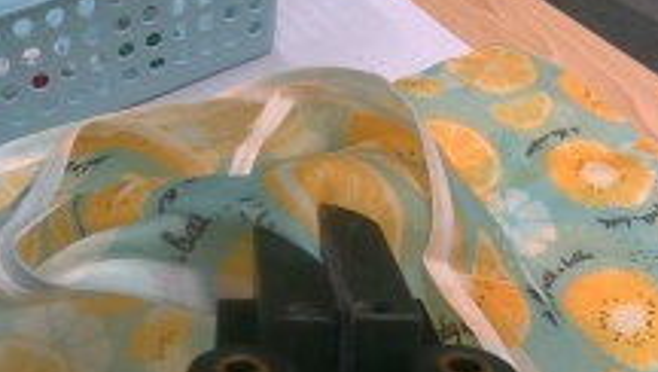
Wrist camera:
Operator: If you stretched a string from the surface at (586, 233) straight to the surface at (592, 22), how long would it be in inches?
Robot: around 53.8 inches
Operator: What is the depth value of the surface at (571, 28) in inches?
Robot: around 17.8 inches
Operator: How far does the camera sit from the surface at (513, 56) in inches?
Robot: around 14.7 inches
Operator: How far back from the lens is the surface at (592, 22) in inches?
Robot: around 60.3 inches
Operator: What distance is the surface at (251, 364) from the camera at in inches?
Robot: around 2.9 inches
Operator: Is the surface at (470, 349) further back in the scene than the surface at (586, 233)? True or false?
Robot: false
